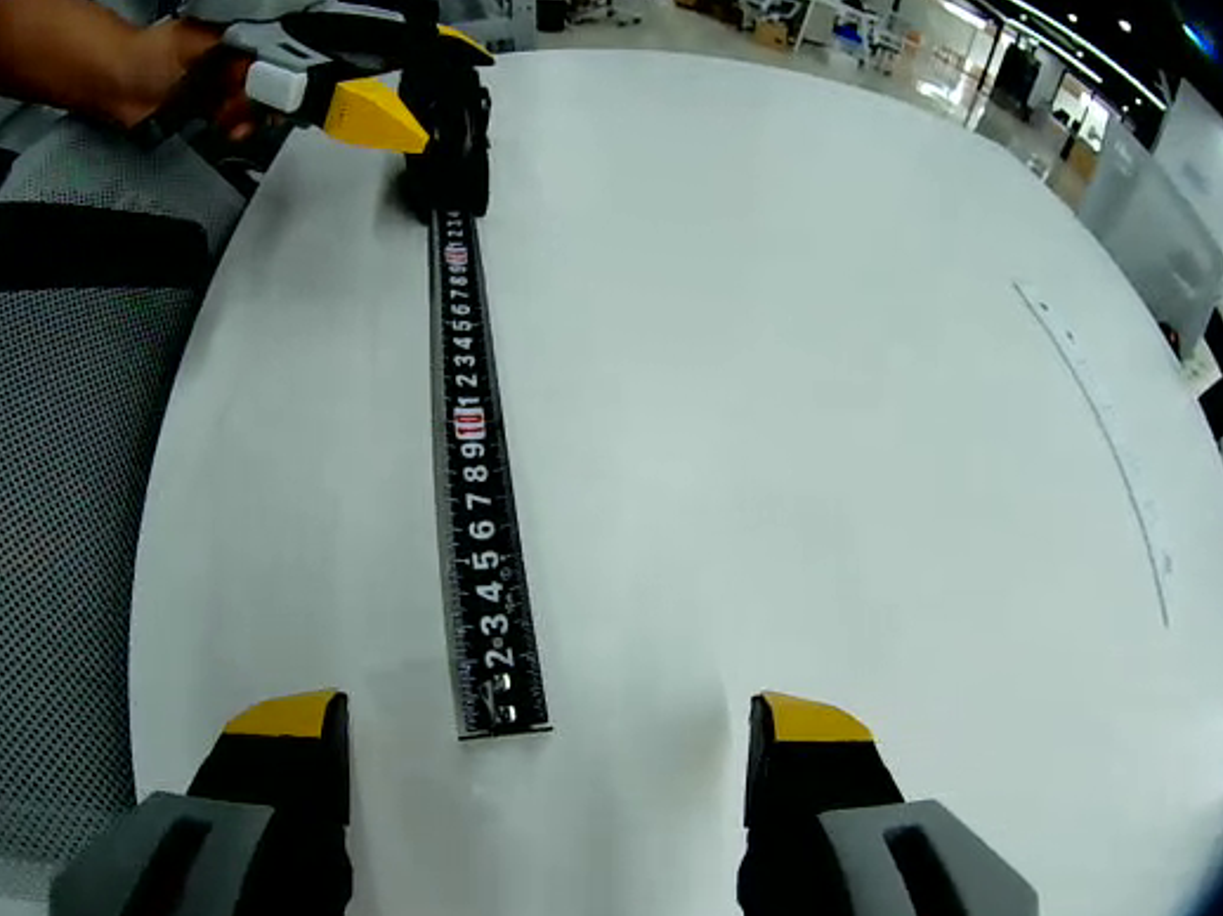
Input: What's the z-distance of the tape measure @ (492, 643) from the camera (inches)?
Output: 5.4 inches.
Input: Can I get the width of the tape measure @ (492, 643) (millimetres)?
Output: 24 millimetres.
